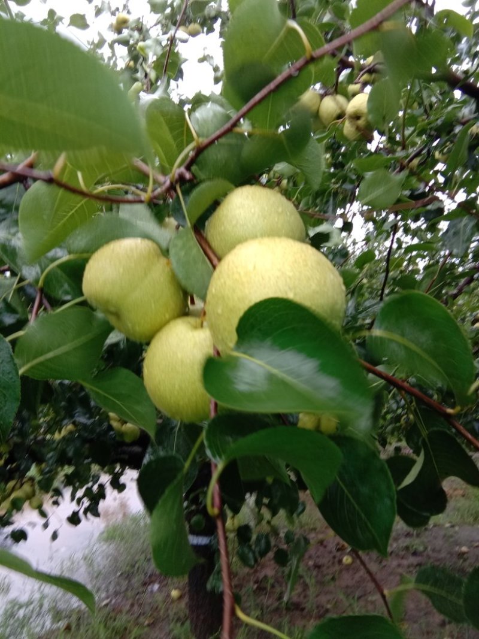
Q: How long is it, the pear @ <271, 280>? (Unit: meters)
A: Approximately 0.067 m.
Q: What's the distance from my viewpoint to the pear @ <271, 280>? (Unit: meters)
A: Approximately 0.358 m.
